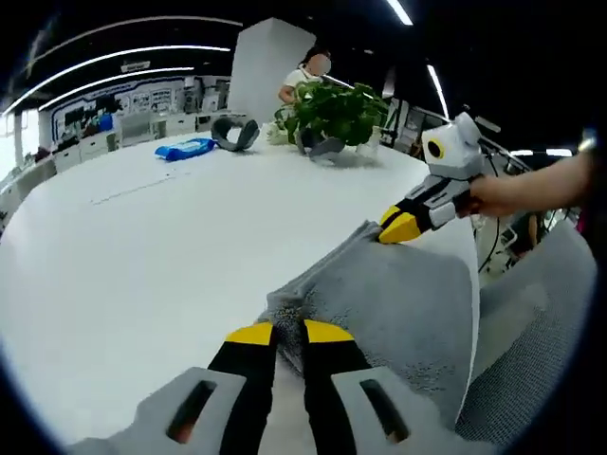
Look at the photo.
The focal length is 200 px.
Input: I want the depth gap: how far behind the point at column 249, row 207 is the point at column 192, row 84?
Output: ~158.8 inches
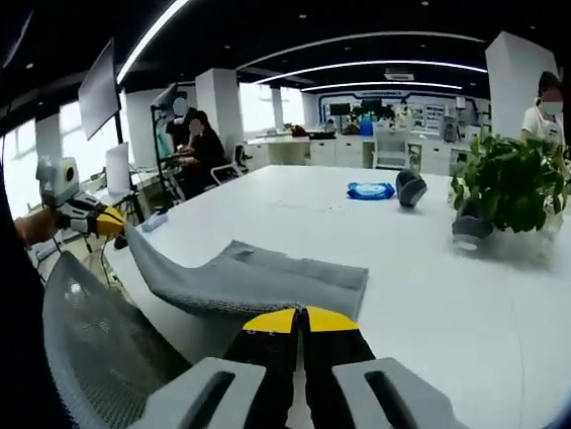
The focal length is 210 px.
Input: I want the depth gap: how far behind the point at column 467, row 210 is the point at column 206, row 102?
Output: ~139.6 inches
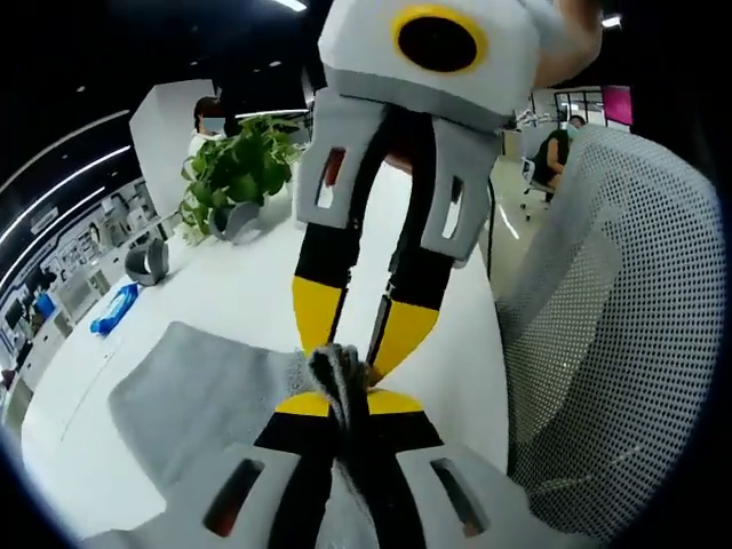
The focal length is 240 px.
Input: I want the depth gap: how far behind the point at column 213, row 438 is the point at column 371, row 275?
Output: ~6.2 inches
